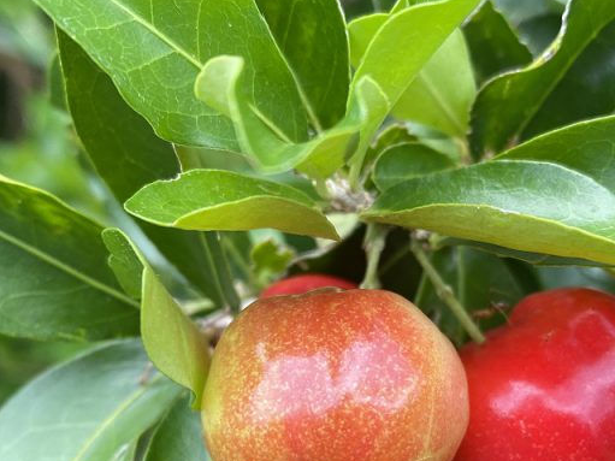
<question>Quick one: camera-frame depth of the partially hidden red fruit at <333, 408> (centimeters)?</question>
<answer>12.1 centimeters.</answer>
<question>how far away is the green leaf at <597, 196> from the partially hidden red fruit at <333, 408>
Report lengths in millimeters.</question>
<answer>27 millimeters.</answer>
